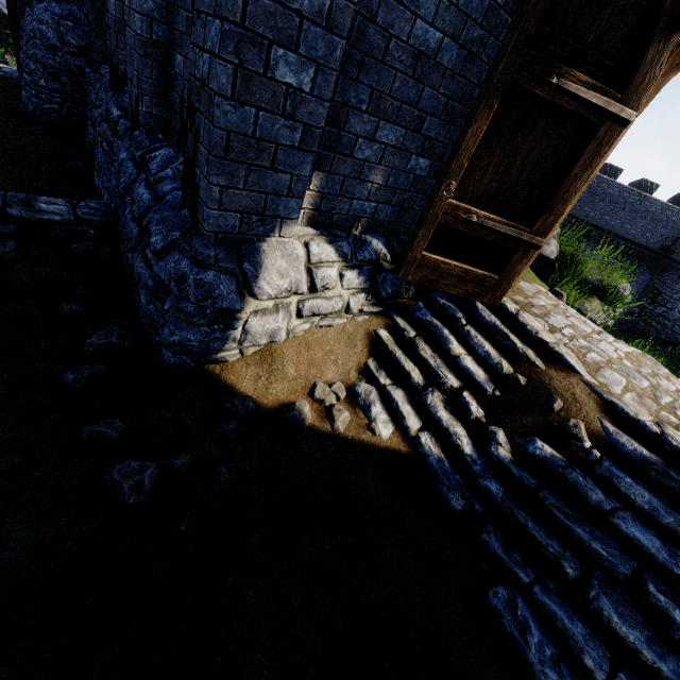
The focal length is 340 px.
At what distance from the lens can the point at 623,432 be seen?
3273 mm

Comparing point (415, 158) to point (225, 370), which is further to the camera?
point (415, 158)

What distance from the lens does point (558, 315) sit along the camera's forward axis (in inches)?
193

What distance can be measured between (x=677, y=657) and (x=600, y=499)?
3.20ft

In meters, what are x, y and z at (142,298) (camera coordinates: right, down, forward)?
(-1.81, -0.38, 3.12)

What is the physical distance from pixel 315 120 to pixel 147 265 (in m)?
1.96

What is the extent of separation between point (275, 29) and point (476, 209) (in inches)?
89.8

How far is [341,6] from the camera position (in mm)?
2223

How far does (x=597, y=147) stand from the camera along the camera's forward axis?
3098 mm

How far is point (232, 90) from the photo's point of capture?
2.21 m

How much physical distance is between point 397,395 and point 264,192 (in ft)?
7.63

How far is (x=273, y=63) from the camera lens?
2230mm

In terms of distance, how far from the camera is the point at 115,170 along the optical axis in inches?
187

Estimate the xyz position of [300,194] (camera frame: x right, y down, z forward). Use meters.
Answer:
(-0.35, -1.26, 2.95)

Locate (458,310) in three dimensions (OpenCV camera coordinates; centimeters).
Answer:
(152, -38, 437)

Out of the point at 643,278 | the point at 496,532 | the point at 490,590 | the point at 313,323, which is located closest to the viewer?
the point at 490,590

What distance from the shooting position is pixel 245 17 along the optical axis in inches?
79.3

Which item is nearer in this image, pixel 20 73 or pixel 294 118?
pixel 294 118

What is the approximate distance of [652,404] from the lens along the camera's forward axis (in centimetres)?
369

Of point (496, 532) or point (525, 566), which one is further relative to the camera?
point (496, 532)

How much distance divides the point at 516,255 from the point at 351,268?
182 cm

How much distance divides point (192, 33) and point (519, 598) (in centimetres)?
473

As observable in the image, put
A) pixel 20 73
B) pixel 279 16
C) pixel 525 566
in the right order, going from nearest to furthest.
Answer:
pixel 279 16, pixel 525 566, pixel 20 73
